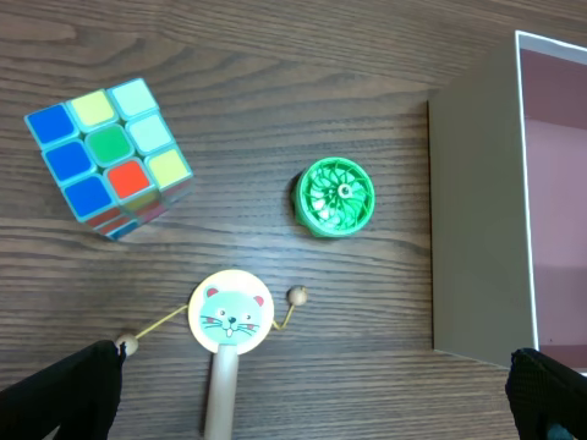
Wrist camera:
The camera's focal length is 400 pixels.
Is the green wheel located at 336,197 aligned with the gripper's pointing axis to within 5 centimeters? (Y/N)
Y.
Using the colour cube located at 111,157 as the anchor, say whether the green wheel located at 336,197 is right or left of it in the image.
Right.
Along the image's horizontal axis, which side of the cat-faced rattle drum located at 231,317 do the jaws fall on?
Right.
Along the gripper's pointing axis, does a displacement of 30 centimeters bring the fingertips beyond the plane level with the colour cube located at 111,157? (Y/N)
Y.
